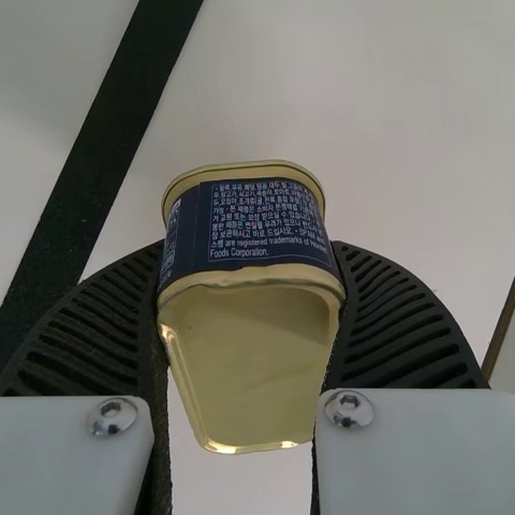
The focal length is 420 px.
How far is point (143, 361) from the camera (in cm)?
8.0
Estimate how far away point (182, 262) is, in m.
0.098
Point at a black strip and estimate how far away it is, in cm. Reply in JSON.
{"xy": [119, 115], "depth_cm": 18.7}
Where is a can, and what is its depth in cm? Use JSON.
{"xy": [251, 292], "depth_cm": 9.4}
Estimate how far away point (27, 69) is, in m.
0.170
